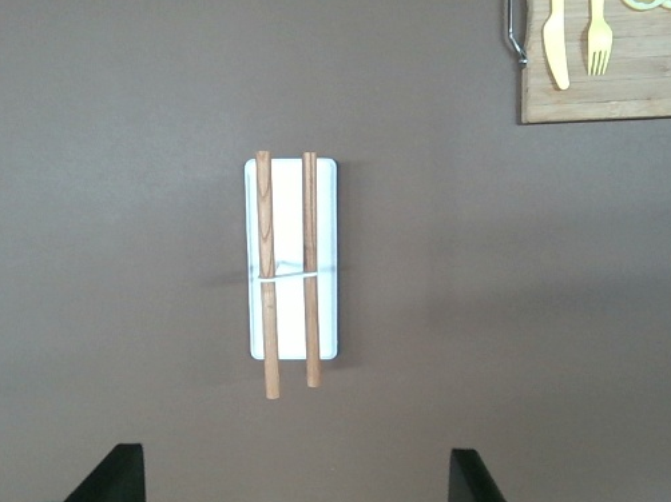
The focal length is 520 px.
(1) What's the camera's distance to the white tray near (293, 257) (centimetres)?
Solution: 60.0 centimetres
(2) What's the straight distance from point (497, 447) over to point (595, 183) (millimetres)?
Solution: 348 millimetres
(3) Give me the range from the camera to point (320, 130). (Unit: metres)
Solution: 0.608 metres
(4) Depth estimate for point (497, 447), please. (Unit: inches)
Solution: 25.6 inches
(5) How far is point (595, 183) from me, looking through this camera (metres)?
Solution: 0.617 metres
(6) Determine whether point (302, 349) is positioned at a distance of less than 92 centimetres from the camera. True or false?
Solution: true
